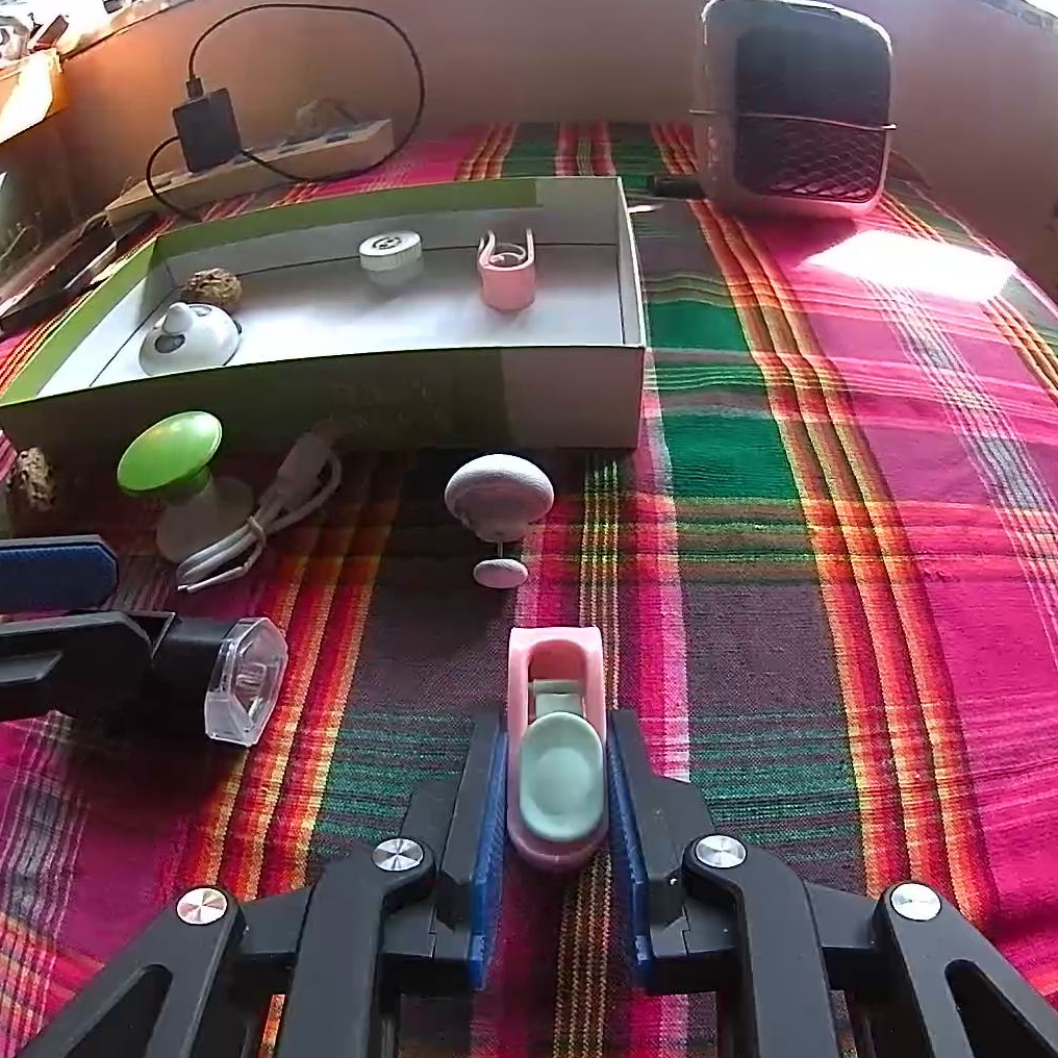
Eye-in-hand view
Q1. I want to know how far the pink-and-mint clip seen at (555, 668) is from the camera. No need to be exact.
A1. 0.12 metres or so.

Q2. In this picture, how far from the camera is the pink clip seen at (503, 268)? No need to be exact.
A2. I'd say 0.22 metres.

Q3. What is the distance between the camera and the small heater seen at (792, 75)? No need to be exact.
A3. About 0.24 metres from the camera.

